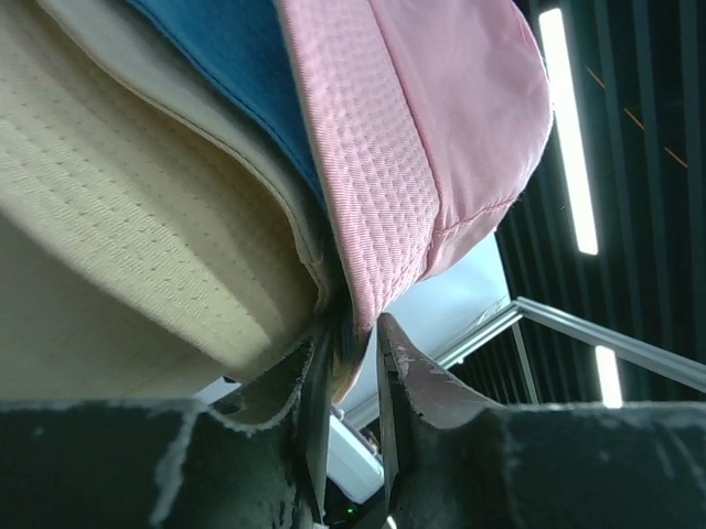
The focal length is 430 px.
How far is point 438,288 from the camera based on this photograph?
0.966m

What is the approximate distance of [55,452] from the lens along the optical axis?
3.2 centimetres

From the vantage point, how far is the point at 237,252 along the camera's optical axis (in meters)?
0.116

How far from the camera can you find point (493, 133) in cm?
18.0

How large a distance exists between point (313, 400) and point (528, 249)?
293.2 cm

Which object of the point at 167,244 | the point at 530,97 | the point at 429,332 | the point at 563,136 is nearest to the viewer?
the point at 167,244

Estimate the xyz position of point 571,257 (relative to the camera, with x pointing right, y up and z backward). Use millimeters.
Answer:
(1247, 37, -2517)

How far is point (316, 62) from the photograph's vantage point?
0.106 m

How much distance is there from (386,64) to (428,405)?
10.3 centimetres

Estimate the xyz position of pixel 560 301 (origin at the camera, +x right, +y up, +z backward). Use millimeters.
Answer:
(1312, -247, -2794)

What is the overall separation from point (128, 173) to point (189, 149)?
0.015 metres

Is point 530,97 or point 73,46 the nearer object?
point 73,46

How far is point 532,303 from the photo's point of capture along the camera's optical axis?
3.322 feet

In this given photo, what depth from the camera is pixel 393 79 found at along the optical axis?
0.437 feet

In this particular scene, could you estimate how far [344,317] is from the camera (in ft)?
0.448

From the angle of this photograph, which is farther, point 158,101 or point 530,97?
point 530,97

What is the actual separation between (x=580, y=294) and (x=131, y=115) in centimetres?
288.4
